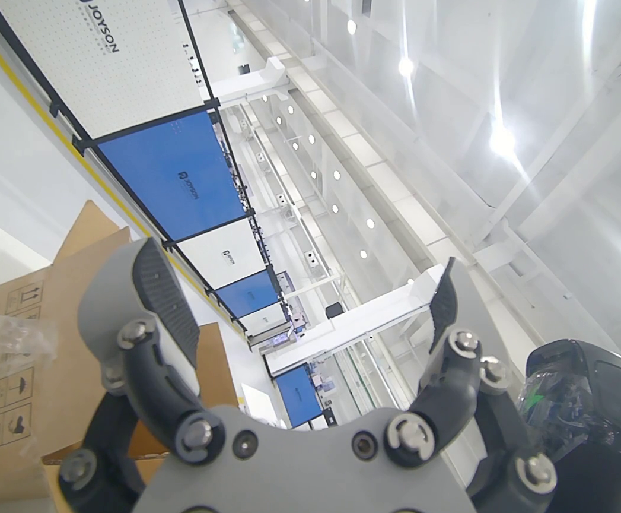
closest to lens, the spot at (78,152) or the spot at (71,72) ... The spot at (71,72)
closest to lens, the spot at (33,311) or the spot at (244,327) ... The spot at (33,311)
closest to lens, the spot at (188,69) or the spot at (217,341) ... The spot at (217,341)
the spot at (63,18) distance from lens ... 149 centimetres
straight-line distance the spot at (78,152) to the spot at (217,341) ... 237 centimetres
